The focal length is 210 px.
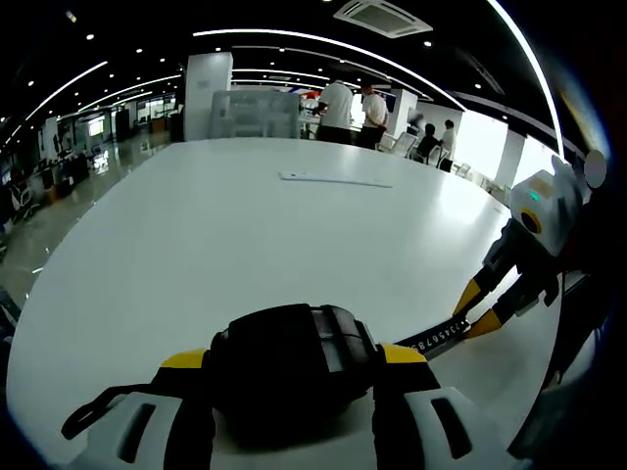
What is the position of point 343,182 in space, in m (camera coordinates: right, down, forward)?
(0.089, -0.147, 0.447)

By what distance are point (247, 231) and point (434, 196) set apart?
53.0 centimetres

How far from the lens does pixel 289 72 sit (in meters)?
4.597

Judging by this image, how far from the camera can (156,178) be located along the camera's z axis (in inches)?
14.96

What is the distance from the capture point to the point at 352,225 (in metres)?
0.300

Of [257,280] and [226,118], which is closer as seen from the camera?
[257,280]

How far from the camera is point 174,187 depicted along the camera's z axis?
34.4 cm

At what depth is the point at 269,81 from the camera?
4875 mm

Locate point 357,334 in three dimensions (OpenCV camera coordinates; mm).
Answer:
(24, 39, 85)

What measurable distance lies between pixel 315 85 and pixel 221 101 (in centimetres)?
590.9

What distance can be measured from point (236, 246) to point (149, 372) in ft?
0.545

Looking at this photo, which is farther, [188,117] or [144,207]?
[188,117]

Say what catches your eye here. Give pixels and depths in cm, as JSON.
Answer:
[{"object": "tape case", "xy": [288, 338], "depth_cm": 7.0}]

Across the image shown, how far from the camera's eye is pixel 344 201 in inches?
14.38

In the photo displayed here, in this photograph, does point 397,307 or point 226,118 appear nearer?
point 397,307

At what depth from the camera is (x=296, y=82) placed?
16.197 feet

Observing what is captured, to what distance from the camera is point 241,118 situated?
2.962 feet

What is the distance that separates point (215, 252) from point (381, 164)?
674 millimetres
